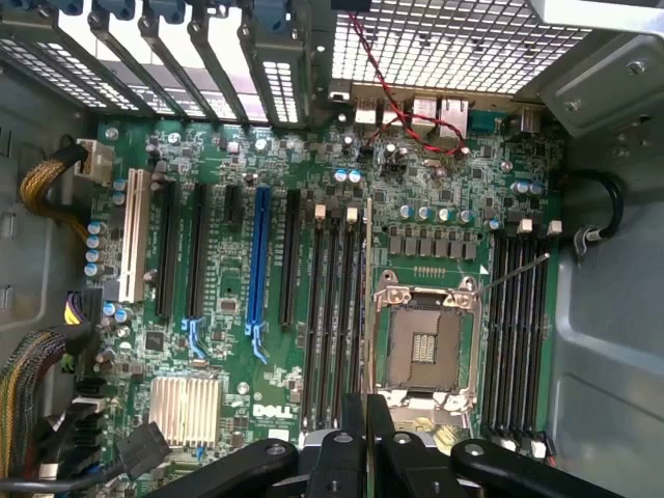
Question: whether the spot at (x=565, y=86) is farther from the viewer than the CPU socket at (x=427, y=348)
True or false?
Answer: false

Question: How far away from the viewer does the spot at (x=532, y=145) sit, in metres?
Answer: 0.285 metres, roughly.

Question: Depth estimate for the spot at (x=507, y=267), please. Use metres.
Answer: 0.282 metres from the camera.

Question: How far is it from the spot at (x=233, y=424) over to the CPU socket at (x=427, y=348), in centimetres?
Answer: approx 14.2 centimetres

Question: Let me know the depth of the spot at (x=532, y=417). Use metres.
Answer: Somewhere near 0.280 metres.

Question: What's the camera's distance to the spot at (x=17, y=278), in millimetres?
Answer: Its depth is about 221 millimetres.

